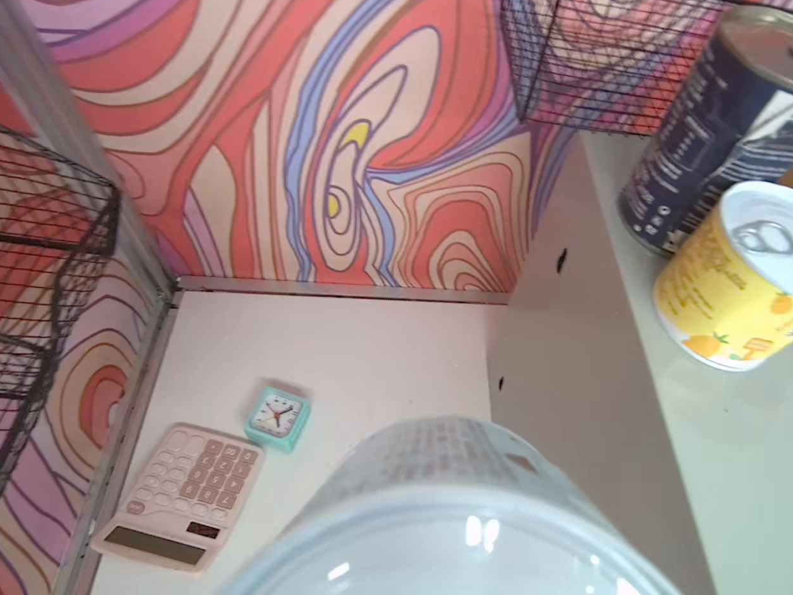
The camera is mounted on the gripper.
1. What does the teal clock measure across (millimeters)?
66mm
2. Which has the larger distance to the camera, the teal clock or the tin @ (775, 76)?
The teal clock
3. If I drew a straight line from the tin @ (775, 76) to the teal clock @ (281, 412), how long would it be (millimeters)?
529mm
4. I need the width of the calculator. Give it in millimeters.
122mm
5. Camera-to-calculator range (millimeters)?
471mm
